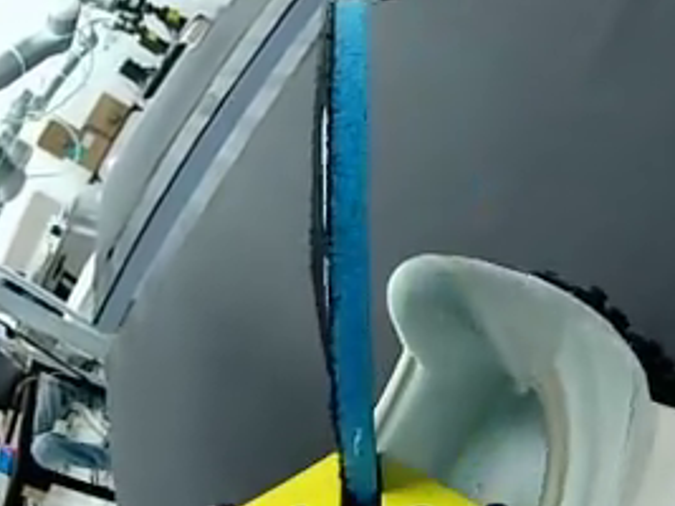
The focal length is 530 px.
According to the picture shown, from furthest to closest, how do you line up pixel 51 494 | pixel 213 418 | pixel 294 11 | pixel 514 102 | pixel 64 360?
1. pixel 51 494
2. pixel 64 360
3. pixel 294 11
4. pixel 213 418
5. pixel 514 102

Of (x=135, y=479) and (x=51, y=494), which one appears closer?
(x=135, y=479)

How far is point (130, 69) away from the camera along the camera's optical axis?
3790 mm

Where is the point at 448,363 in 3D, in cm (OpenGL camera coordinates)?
(3.1, -3.1, -14.4)

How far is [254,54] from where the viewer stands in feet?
3.472

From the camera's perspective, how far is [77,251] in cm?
399.7

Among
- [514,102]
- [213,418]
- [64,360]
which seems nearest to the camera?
[514,102]

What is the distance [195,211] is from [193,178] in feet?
1.072

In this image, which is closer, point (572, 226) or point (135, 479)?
point (572, 226)

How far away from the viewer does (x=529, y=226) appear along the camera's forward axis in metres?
0.263

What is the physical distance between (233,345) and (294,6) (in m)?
0.836

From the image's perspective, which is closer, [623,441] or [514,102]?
[623,441]

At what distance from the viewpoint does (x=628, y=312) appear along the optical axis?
0.647ft

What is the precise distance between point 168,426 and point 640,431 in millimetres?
483

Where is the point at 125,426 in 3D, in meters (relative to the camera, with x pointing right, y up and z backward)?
(-0.278, -0.223, -0.627)

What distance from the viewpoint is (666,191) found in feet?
0.673

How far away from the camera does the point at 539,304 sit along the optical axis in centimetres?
12.2

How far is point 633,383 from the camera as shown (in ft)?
0.393

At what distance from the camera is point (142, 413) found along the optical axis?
0.586m

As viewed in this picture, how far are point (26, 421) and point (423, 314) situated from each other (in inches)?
75.45

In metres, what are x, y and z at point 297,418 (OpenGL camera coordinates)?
(-0.028, -0.111, -0.344)

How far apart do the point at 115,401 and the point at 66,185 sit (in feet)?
12.806

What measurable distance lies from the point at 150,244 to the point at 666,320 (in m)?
1.046
